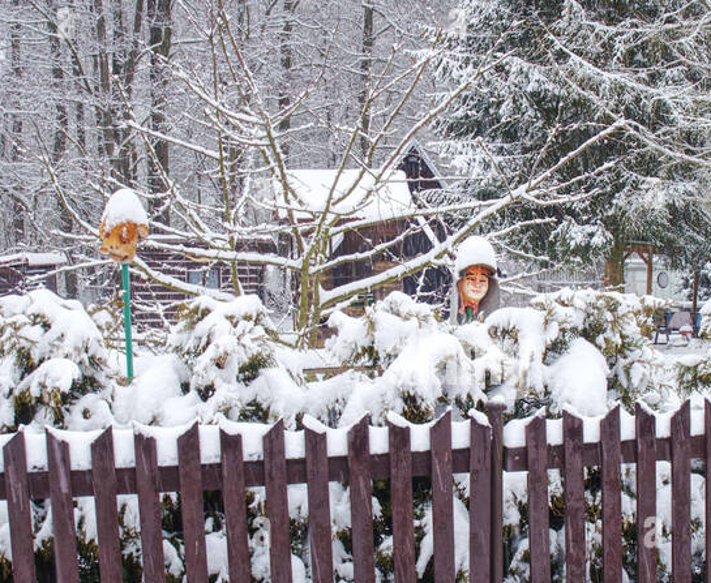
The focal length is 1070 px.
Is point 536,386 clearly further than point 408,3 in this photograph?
No

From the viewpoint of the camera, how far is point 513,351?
4607 millimetres

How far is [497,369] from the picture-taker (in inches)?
169

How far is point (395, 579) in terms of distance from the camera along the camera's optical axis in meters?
3.81

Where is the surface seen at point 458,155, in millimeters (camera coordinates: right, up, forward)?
(1905, 2427, 19760)

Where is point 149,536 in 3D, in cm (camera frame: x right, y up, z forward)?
(-71, -86, 371)

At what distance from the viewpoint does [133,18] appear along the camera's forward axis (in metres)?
23.3

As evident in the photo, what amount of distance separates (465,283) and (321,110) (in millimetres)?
17762

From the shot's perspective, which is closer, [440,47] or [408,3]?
[440,47]

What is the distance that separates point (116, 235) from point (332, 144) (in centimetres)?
2138

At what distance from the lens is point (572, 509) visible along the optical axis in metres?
3.96

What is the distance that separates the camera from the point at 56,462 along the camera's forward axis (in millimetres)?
3645

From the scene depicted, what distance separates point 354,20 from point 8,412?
2230cm

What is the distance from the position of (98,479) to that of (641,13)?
18.1 meters

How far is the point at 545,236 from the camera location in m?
19.7

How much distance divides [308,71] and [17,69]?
5.80 meters

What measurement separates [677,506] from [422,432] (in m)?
1.12

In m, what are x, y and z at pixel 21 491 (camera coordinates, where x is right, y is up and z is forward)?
(-1.11, -0.67, 3.63)

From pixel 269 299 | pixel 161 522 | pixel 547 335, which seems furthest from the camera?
pixel 269 299

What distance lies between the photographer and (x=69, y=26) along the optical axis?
22430mm

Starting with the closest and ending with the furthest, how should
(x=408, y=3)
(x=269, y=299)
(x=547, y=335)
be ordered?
1. (x=547, y=335)
2. (x=269, y=299)
3. (x=408, y=3)

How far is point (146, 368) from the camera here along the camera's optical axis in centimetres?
449

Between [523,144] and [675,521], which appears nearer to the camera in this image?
[675,521]
